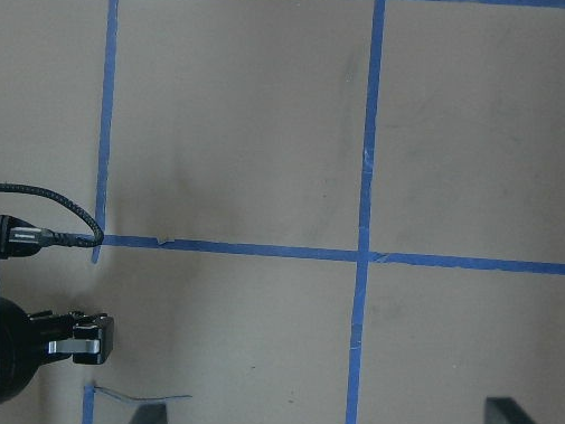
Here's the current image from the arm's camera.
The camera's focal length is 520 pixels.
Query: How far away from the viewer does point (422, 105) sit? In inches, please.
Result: 18.7
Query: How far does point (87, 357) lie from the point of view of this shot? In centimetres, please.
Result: 41.2
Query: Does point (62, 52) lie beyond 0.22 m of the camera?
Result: yes
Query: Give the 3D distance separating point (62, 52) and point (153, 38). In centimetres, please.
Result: 8.7
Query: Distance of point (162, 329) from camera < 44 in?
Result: yes
